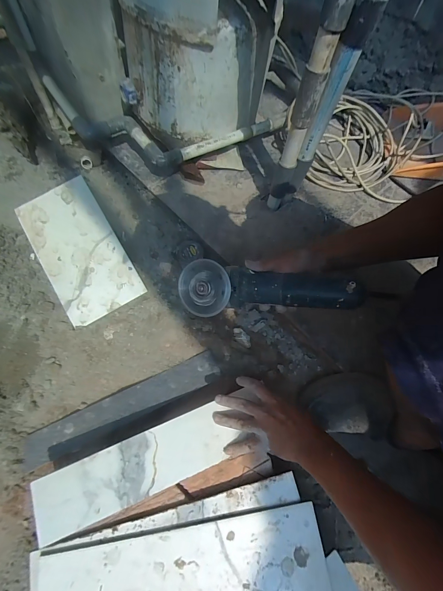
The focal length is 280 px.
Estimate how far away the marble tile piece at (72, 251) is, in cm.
59.5
